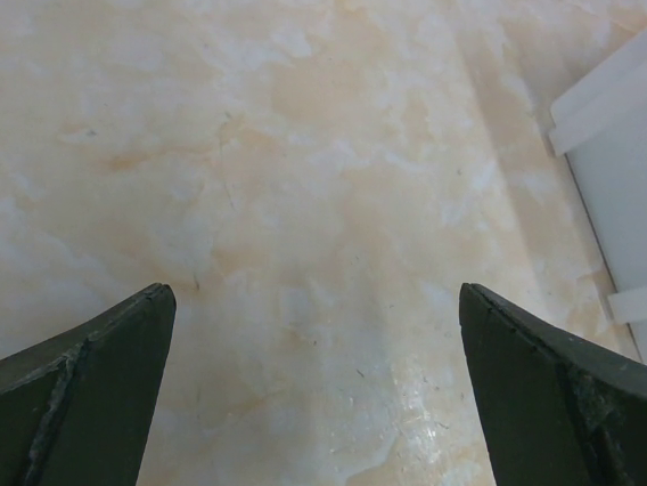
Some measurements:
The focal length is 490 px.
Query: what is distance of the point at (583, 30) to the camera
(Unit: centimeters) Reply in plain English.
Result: The z-distance from the camera to the point at (583, 30) is 30.3 centimetres.
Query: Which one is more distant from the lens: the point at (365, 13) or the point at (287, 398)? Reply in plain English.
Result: Seen from the camera, of the point at (365, 13) and the point at (287, 398) the further one is the point at (365, 13).
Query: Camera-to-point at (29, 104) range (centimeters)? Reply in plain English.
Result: The depth of the point at (29, 104) is 19.8 centimetres.
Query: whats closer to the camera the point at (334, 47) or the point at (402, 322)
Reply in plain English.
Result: In the comparison between the point at (334, 47) and the point at (402, 322), the closer to the camera is the point at (402, 322).
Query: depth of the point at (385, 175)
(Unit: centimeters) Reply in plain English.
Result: The z-distance from the camera to the point at (385, 175) is 23.3 centimetres.
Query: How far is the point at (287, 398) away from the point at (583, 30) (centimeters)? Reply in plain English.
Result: Taking depth into account, the point at (287, 398) and the point at (583, 30) are 28.3 centimetres apart.
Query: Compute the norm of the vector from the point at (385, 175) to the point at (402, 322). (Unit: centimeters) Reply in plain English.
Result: From the point at (385, 175) to the point at (402, 322) it is 6.9 centimetres.
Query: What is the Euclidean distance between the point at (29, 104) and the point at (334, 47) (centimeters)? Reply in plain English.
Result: Going straight from the point at (29, 104) to the point at (334, 47) covers 14.3 centimetres.
